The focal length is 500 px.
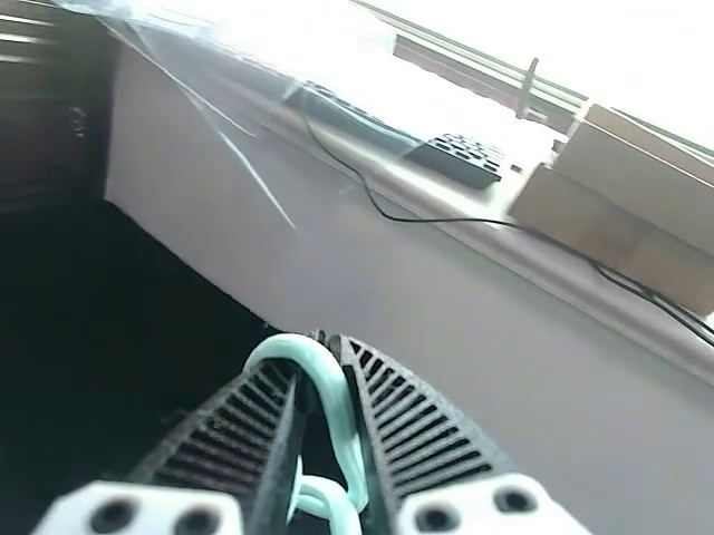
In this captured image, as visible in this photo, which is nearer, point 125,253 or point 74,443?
point 74,443

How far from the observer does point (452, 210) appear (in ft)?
1.467

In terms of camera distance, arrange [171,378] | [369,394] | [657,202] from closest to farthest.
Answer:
[369,394] < [657,202] < [171,378]

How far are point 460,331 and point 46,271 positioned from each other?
1.728 ft

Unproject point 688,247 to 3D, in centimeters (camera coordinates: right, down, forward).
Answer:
(24.2, -1.5, 38.5)

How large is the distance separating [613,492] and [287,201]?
455mm

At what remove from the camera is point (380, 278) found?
0.547 m

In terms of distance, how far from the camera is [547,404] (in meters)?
0.498

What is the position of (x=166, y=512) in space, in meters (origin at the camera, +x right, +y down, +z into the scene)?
(-0.029, 0.035, 0.072)

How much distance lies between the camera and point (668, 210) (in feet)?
1.233

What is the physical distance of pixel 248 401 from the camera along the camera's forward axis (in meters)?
0.105

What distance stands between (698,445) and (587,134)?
0.947 ft

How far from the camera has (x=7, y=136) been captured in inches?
25.94

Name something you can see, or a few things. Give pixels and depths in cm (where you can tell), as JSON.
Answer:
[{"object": "dark keyboard", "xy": [452, 156]}, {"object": "pale wall", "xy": [502, 336], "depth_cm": 49.5}, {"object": "trailing black cable", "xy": [446, 219]}]

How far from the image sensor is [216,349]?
2.051 feet

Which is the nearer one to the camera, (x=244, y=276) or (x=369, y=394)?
(x=369, y=394)

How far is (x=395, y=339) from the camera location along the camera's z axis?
56.5cm

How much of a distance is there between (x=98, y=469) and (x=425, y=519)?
0.469 meters
